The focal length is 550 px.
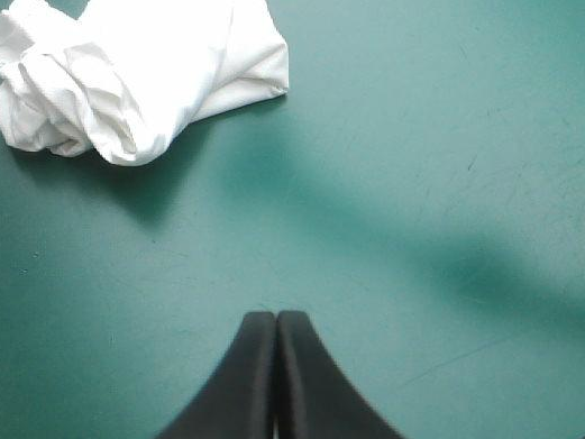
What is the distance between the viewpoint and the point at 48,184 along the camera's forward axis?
0.450 meters

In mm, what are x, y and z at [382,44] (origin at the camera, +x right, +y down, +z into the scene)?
(91, -178, 563)

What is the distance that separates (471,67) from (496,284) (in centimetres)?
23.0

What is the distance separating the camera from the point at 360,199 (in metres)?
0.480

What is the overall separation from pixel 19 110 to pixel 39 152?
0.149 feet

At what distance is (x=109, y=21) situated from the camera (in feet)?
1.373

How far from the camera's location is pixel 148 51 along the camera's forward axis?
0.416m

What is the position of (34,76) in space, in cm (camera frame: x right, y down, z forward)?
(-18.5, -10.2, 39.3)

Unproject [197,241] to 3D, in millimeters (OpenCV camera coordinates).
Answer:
(-77, 18, 443)

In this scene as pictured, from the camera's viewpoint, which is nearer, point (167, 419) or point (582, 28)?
point (167, 419)

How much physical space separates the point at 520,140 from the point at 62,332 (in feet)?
1.407

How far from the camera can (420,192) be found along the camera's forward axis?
1.607ft

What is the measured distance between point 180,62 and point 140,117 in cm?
5.9

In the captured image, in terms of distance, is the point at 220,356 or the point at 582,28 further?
the point at 582,28

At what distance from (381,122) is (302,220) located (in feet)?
0.425

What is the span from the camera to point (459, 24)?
1.931 feet

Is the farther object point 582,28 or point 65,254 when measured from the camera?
point 582,28

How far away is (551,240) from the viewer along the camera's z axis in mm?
485

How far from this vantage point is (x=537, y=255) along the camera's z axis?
0.476 meters

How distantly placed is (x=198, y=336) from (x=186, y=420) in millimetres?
344

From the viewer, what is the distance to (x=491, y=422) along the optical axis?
41.1cm
